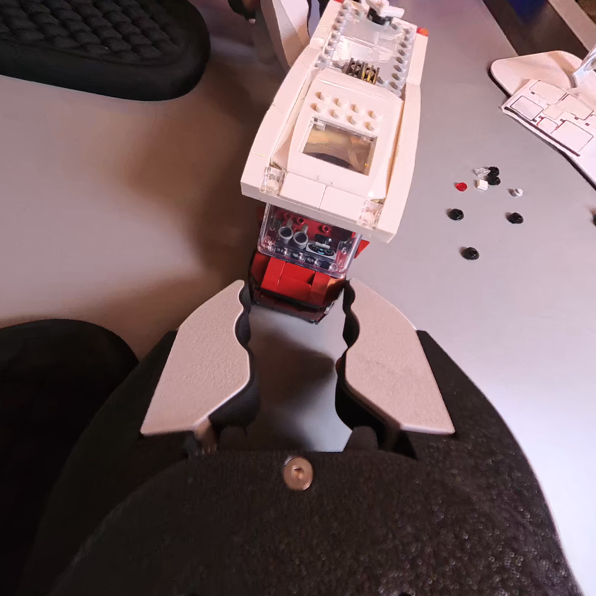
sensor-to-point x=428, y=47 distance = 29.2 cm.
point x=39, y=4 distance from lens = 19.1 cm.
point x=165, y=194 or the brick camper van located at x=336, y=135 in front = The brick camper van located at x=336, y=135.
farther of point x=354, y=424 and point x=71, y=132 = Point x=71, y=132.
point x=561, y=87 distance to camera = 29.7 cm.
point x=364, y=41 camera distance = 13.7 cm.
range point x=39, y=4 to the brick camper van located at x=336, y=135 = 27.8 cm.
